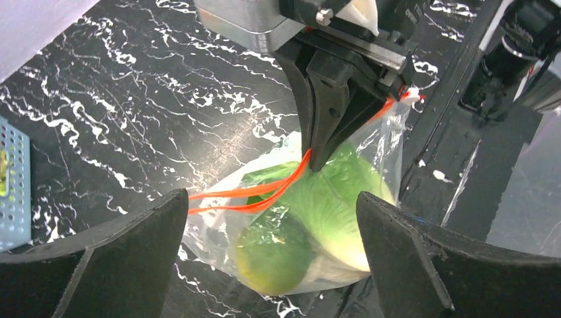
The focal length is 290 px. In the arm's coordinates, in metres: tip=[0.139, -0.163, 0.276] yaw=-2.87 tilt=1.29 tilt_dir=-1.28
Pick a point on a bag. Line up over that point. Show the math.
Bag: pixel (271, 230)
Spot straight below the gripper: (279, 229)
Offset right in the image ~ -0.007 m
Offset up in the image ~ -0.001 m
Image right, in the arm's axes = (cos(yaw), sin(yaw)) = (cos(-2.87), sin(-2.87)) = (-0.963, -0.268)
Image up, in the arm's axes = (-sin(yaw), cos(yaw)) = (0.268, -0.963)
Move = offset right * image right + offset up * image up = -0.007 * (-0.963, -0.268) + (-0.001) * (0.268, -0.963) = (0.006, 0.003) m
Target = tip + move = (0.139, -0.163) + (0.006, 0.003) = (0.145, -0.160) m
Distance to move = sqrt(0.006**2 + 0.003**2) = 0.007 m
Lined up already (within 0.02 m)? 0.007 < 0.02, so yes
